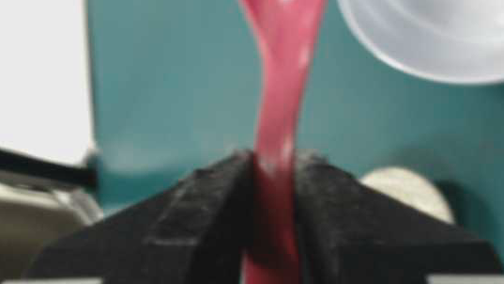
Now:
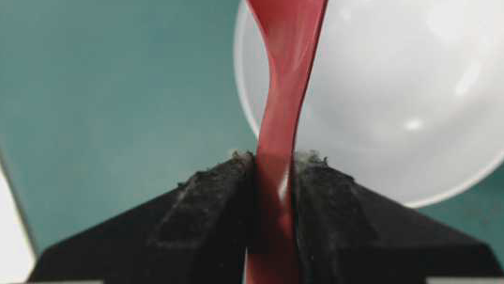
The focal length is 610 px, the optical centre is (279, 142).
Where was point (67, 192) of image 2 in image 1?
[140, 68]
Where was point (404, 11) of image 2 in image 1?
out of view
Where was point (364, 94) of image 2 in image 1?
[458, 1]
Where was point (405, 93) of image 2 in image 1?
[500, 5]
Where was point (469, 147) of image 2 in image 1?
out of view
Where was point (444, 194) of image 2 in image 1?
out of view
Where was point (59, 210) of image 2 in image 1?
[127, 84]
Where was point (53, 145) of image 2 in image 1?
[139, 24]
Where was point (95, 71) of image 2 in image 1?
out of view
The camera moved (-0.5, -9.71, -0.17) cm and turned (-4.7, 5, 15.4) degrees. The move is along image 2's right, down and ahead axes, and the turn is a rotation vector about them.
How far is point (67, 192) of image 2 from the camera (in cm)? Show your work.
Same point in image 1: (140, 68)
Lens distortion: small
With the camera's turn undone = (140, 68) rotated by (4.7, -5, -15.4) degrees = (59, 63)
Shift in y = 63 - 192 = -129 px
Pixels from centre = 63 - 142 = -79 px
Depth = (focal length * move down - pixels from centre * move ahead) / shift = (610 * (-9.71) - (-79) * (-0.17)) / (-129) = (-5923.1 - 13.43) / (-129) = -5936.53 / (-129) = 46.0 cm
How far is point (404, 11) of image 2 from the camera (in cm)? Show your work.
Same point in image 1: out of view, so can't triangulate
Estimated depth: about 32.2 cm
